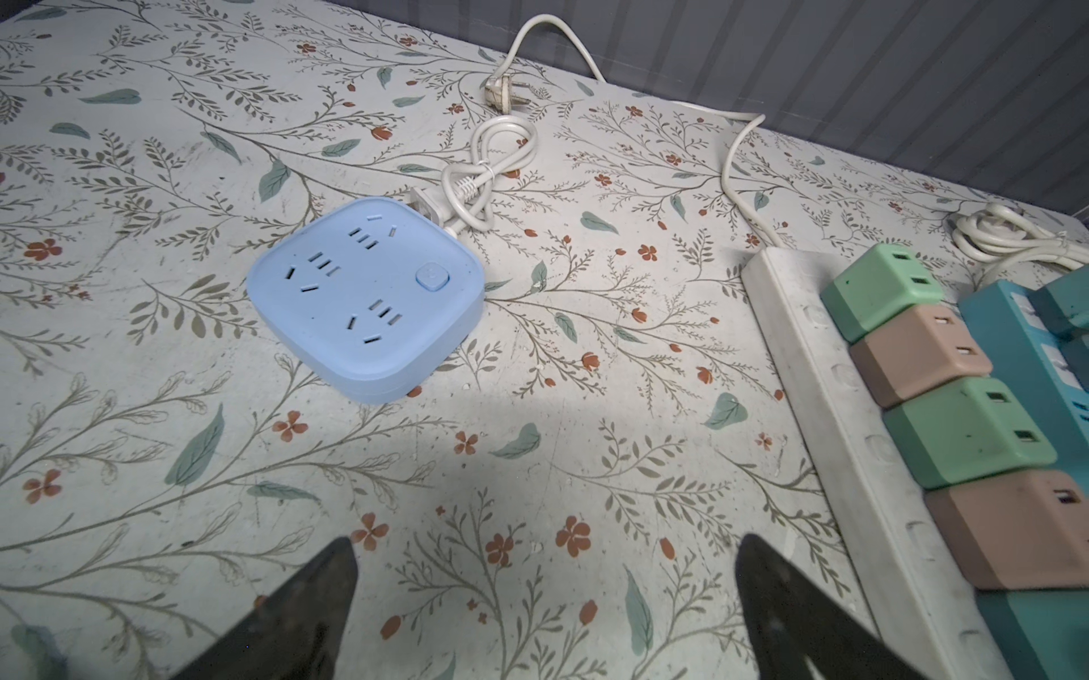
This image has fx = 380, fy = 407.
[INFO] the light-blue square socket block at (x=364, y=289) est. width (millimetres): 101
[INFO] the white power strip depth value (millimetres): 176
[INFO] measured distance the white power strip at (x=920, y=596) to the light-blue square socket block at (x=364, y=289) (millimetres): 299
